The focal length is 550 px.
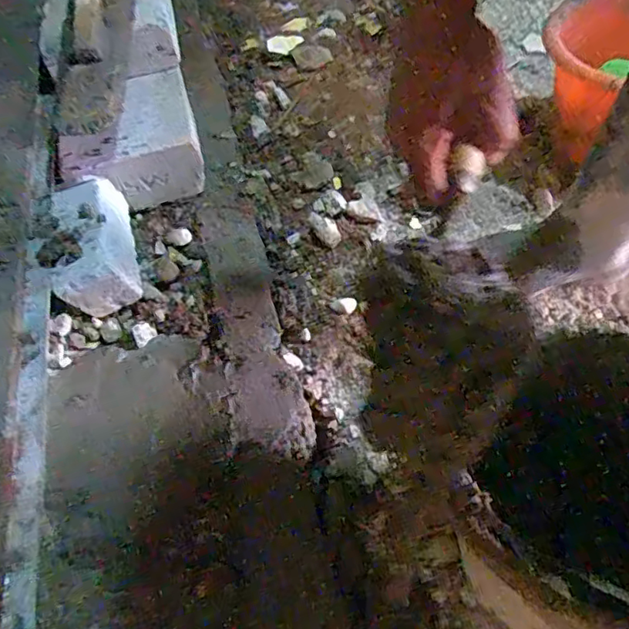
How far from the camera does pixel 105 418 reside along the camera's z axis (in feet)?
2.11

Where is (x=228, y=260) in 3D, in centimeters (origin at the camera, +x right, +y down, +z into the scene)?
(-12.0, -7.6, 77.5)

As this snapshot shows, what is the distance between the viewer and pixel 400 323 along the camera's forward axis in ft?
2.38

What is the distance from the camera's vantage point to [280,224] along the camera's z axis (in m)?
0.81

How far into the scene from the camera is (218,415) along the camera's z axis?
0.67 metres

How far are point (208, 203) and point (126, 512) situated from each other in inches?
17.65

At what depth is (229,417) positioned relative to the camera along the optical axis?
2.183 ft

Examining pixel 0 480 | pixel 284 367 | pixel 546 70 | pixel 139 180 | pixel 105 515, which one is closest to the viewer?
pixel 0 480

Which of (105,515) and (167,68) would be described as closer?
(105,515)

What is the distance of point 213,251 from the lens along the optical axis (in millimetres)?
780

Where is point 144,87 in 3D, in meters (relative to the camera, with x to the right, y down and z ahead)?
(-0.251, -0.335, 0.817)

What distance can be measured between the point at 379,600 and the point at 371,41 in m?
0.97

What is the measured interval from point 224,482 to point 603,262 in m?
0.54

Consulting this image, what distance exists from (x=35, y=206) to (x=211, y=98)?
401 mm

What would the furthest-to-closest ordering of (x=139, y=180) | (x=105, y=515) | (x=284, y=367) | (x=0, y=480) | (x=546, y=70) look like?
(x=546, y=70)
(x=139, y=180)
(x=284, y=367)
(x=105, y=515)
(x=0, y=480)

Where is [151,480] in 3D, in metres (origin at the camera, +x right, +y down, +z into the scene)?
(-0.182, 0.185, 0.617)

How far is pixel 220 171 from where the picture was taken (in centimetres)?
85.7

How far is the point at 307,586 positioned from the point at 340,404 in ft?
0.67

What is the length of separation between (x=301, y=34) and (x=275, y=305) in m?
0.62

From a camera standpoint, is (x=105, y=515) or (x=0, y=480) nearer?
(x=0, y=480)

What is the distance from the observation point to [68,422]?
631 millimetres

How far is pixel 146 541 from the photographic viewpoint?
1.893 feet

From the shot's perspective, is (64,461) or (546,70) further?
(546,70)
